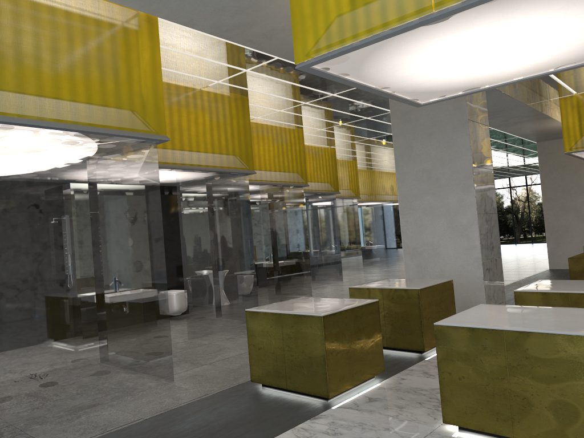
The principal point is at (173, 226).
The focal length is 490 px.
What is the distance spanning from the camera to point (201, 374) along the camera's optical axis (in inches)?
316

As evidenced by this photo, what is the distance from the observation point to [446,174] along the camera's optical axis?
34.9ft

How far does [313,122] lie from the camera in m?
16.3

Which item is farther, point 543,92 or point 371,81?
point 543,92

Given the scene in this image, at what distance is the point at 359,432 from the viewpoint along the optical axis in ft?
17.4

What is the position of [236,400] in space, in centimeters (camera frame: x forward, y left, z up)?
(666, -85, -238)

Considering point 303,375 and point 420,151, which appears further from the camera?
point 420,151

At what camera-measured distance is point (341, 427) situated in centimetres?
547

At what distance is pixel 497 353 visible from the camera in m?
4.76

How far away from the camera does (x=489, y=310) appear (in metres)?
5.70

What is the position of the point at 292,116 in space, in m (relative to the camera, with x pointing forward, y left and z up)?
(15.29, -3.74, 3.45)

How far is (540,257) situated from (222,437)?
28.9m

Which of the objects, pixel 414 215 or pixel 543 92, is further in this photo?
pixel 543 92

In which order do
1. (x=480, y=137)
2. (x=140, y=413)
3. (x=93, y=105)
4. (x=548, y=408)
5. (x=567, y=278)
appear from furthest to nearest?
(x=567, y=278) > (x=480, y=137) > (x=93, y=105) > (x=140, y=413) > (x=548, y=408)

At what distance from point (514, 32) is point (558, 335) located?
3.10 meters

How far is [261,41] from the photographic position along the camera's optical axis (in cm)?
790

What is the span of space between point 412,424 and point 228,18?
573cm

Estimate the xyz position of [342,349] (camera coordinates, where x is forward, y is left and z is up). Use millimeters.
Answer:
(6444, -2228, -1635)

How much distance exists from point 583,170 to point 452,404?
2024 centimetres

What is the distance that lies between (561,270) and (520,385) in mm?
19668

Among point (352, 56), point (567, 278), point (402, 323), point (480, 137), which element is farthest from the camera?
point (567, 278)

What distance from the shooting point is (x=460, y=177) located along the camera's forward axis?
10433mm

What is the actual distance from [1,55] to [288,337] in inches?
206
